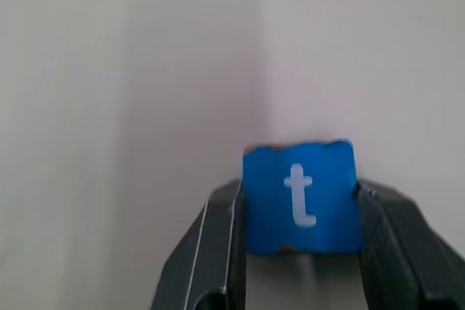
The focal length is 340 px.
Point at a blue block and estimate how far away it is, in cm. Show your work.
Pixel: (300, 197)
Edge pixels: (296, 144), (304, 250)
Apparent size = sqrt((304 - 296)^2 + (250 - 144)^2) = 106 px
True size: about 3.0 cm
Depth = focal length * true size / apparent size = 340 * 3.0 / 106 = 9.6 cm
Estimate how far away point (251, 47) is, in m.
0.122
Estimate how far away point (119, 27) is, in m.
0.130
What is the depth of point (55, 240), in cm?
10.5
